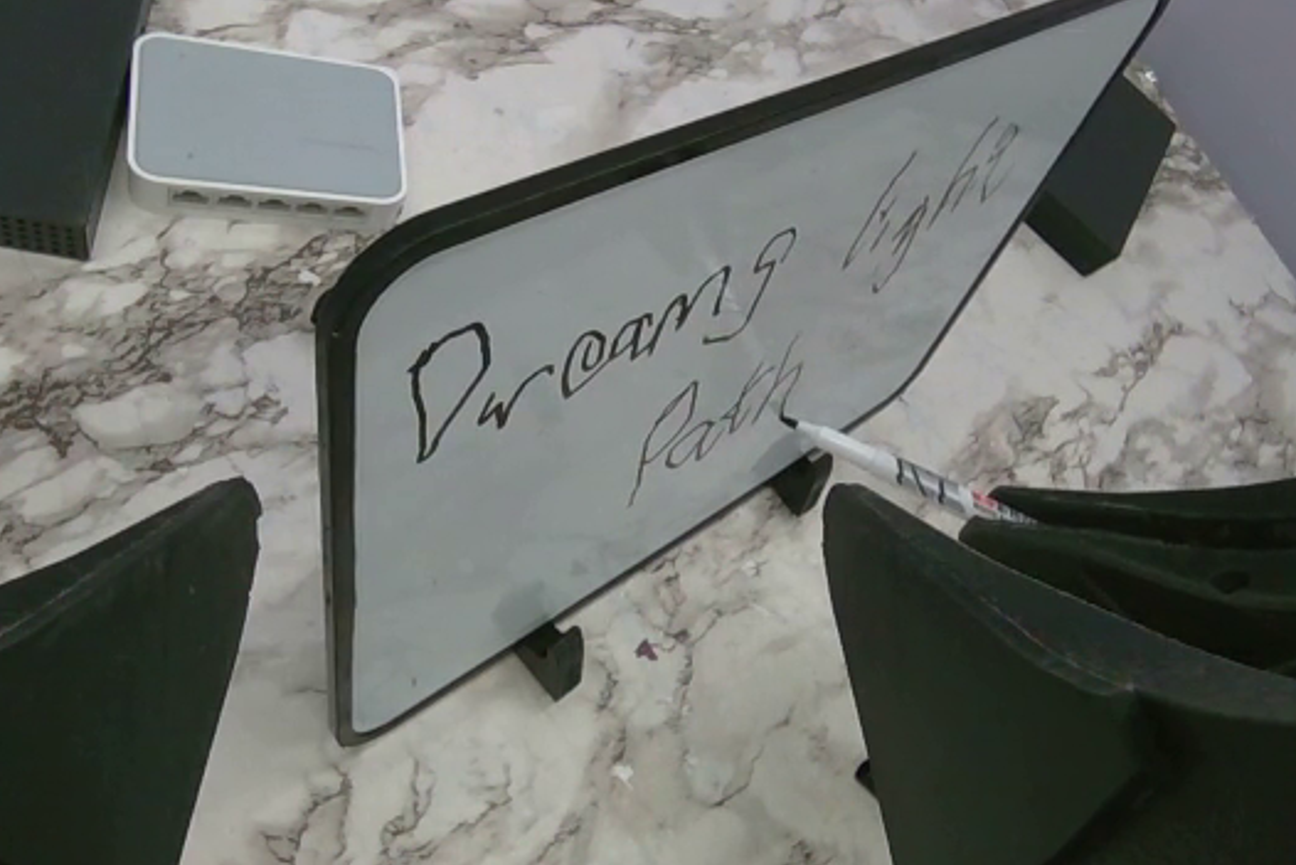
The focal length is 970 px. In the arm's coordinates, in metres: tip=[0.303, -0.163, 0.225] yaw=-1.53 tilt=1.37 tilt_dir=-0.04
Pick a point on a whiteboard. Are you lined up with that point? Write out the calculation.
Whiteboard: pixel (565, 358)
Going straight down, the gripper lands at: (375, 668)
Offset right in the picture ≈ 0.018 m
Offset up in the picture ≈ 0.049 m
Picture right, in the arm's axes = (cos(yaw), sin(yaw)) = (cos(-1.53), sin(-1.53)) = (0.041, -0.999)
Picture up, in the arm's axes = (-sin(yaw), cos(yaw)) = (0.999, 0.041)
Move = offset right × picture right + offset up × picture up = 0.018 × (0.041, -0.999) + 0.049 × (0.999, 0.041) = (0.050, -0.016) m
Target = tip + move = (0.303, -0.163) + (0.050, -0.016) = (0.353, -0.179) m
Length of the move = √(0.050² + (-0.016)²) = 0.052 m
Lined up (within 0.02 m)? 0.052 ≥ 0.02, so no
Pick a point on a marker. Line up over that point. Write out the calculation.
Marker: pixel (964, 501)
Going straight down, the gripper lands at: (375, 668)
Offset right in the picture ≈ 0.184 m
Offset up in the picture ≈ 0.062 m
Picture right, in the arm's axes = (cos(yaw), sin(yaw)) = (cos(-1.53), sin(-1.53)) = (0.041, -0.999)
Picture up, in the arm's axes = (-sin(yaw), cos(yaw)) = (0.999, 0.041)
Move = offset right × picture right + offset up × picture up = 0.184 × (0.041, -0.999) + 0.062 × (0.999, 0.041) = (0.069, -0.181) m
Target = tip + move = (0.303, -0.163) + (0.069, -0.181) = (0.372, -0.344) m
Length of the move = √(0.069² + (-0.181)²) = 0.194 m
Lined up already (within 0.02 m)? 0.194 ≥ 0.02, so no
